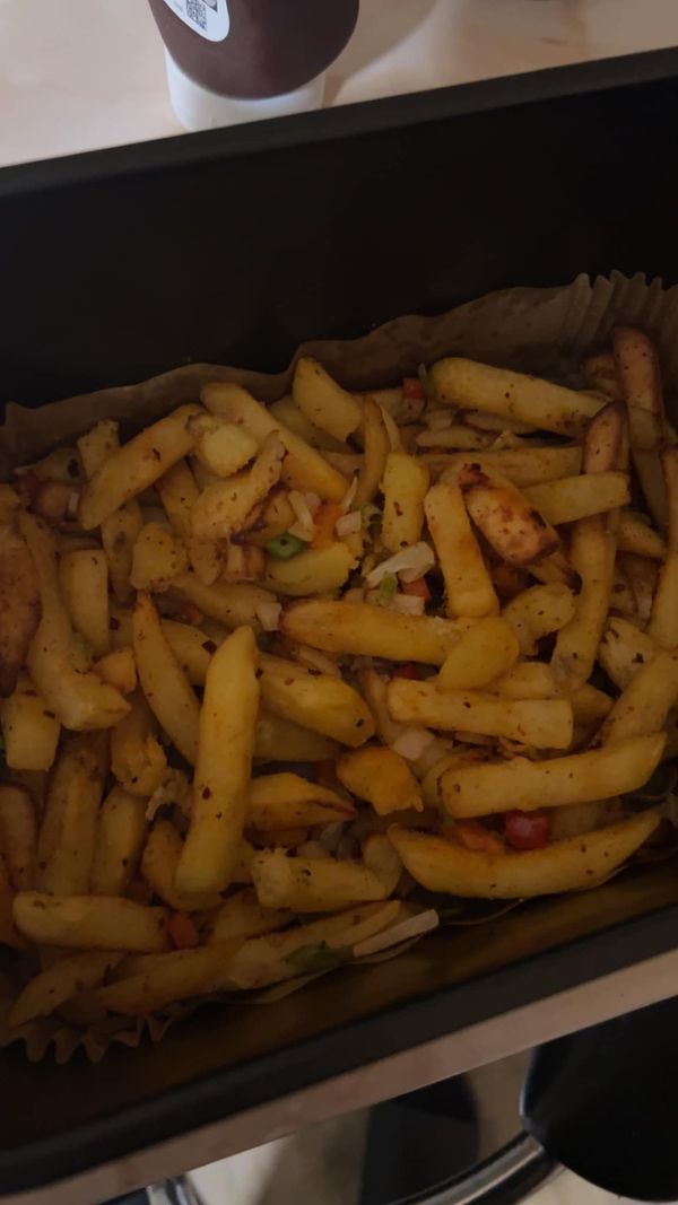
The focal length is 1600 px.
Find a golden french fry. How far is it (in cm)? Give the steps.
Location: (220, 768)
Edge pixels: (203, 891), (243, 628)
Span in the image = √((243 − 203)² + (891 − 628)²) = 266 px
Physical span ≈ 7.0 cm
Distance = focal length × physical span ÷ span in the image = 1600 × 7.0 ÷ 266 = 42.1 cm
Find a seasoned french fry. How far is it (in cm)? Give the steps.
Location: (524, 865)
Edge pixels: (409, 870), (653, 831)
Span in the image = √((653 − 409)² + (870 − 831)²) = 247 px
Physical span ≈ 6.4 cm
Distance = focal length × physical span ÷ span in the image = 1600 × 6.4 ÷ 247 = 41.5 cm
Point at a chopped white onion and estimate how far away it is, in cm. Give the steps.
Location: (398, 933)
Edge pixels: (354, 953), (439, 916)
Span in the image = √((439 − 354)² + (953 − 916)²) = 93 px
Physical span ≈ 2.4 cm
Distance = focal length × physical span ÷ span in the image = 1600 × 2.4 ÷ 93 = 41.3 cm
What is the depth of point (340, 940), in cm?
41.7
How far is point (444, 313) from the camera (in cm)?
50.4
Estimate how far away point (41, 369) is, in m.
0.47
